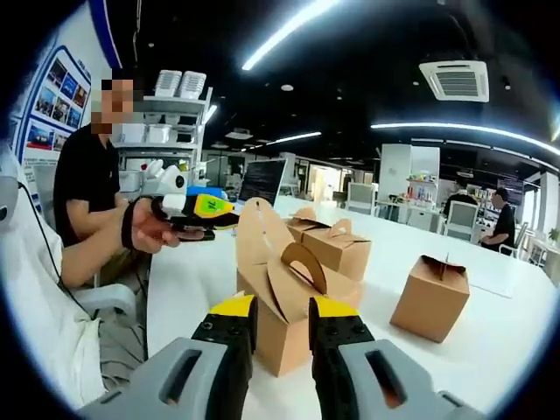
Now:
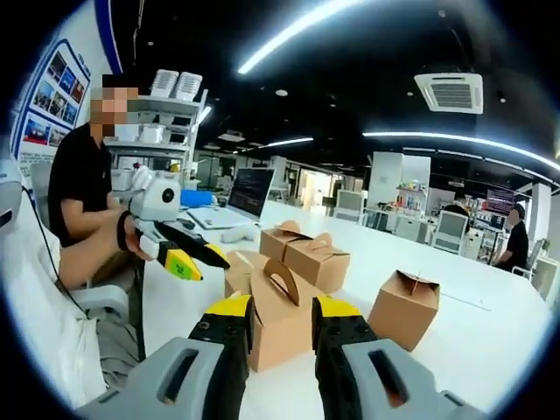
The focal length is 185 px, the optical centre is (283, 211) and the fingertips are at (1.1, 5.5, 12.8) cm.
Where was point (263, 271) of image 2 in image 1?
[281, 260]
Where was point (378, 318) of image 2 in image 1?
[406, 307]
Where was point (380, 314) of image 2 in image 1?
[409, 302]
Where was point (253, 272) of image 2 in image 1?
[270, 261]
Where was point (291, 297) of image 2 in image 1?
[317, 286]
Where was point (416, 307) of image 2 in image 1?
[448, 292]
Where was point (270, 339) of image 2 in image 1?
[295, 336]
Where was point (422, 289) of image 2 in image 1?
[450, 273]
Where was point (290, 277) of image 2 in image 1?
[316, 263]
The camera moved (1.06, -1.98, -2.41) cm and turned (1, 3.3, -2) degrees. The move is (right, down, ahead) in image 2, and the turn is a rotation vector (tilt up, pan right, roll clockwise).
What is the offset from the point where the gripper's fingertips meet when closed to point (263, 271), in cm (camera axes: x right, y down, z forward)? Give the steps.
Match in image 1: (281, 260)
Lens distortion: too large to triangulate
Estimated depth ~ 21.3 cm
Right of the camera ~ -2.4 cm
Down from the camera ~ 7.3 cm
From the fingertips = (right, down, depth) - fingertips = (-2.4, 7.3, 21.3) - (1.1, 5.5, 12.8) = (-3.5, 1.8, 8.5) cm
Between the fingers? no
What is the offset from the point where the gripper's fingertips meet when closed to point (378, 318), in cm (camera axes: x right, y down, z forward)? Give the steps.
Match in image 1: (406, 307)
Lens distortion: too large to triangulate
Estimated depth ~ 20.9 cm
Right of the camera ~ 13.9 cm
Down from the camera ~ 15.7 cm
From the fingertips = (right, down, depth) - fingertips = (13.9, 15.7, 20.9) - (1.1, 5.5, 12.8) = (12.8, 10.2, 8.1) cm
Between the fingers? no
